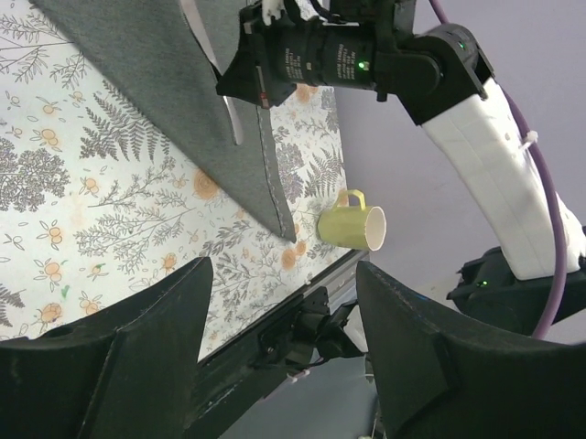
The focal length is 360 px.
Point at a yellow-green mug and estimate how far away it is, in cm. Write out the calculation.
Location: (357, 228)
Endpoints: (322, 214), (385, 224)
Size in pixels = √((385 − 322)² + (224 − 214)²) = 64 px
Physical size ≈ 12.0 cm
Depth = focal length × physical size ÷ size in pixels = 360 × 12.0 ÷ 64 = 67.5 cm
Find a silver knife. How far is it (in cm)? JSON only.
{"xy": [231, 107], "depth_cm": 49.5}
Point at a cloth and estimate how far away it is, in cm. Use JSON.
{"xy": [139, 41], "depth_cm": 41.2}
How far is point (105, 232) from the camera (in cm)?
39.3
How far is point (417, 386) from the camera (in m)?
0.08
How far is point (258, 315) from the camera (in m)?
0.59
